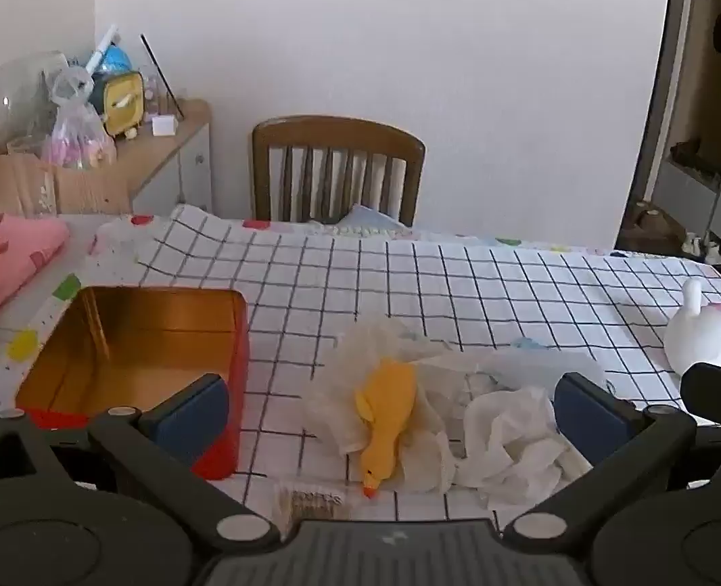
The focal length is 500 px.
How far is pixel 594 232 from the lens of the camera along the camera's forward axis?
149.7cm

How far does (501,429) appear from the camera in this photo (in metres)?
0.375

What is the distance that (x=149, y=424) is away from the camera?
0.098 m

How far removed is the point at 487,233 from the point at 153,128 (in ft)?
3.238

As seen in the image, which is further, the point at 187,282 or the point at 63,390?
the point at 187,282

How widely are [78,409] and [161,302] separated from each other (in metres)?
0.140

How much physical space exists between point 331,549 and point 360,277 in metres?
0.583

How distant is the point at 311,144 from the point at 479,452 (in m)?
1.036

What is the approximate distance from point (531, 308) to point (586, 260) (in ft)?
0.605

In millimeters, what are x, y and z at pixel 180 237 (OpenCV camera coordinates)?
(-245, -72, 659)

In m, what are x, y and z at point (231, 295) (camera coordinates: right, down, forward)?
(-0.126, 0.003, 0.487)

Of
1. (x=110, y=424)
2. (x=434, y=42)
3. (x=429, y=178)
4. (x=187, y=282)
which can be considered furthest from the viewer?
(x=429, y=178)

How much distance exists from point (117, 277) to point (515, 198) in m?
1.161

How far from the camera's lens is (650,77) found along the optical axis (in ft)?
4.033

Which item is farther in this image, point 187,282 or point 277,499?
point 187,282

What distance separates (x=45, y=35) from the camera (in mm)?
874

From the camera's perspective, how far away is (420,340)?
507 millimetres

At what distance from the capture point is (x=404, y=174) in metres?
1.281

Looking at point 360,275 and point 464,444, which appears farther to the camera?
point 360,275

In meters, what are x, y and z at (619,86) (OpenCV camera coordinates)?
(0.751, -0.593, 1.247)

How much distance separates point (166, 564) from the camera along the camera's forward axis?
53mm

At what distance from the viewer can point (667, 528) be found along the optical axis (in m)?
0.053

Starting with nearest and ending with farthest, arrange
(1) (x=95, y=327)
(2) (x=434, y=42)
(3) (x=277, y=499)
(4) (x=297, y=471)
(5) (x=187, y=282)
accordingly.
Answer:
(3) (x=277, y=499) < (4) (x=297, y=471) < (1) (x=95, y=327) < (5) (x=187, y=282) < (2) (x=434, y=42)
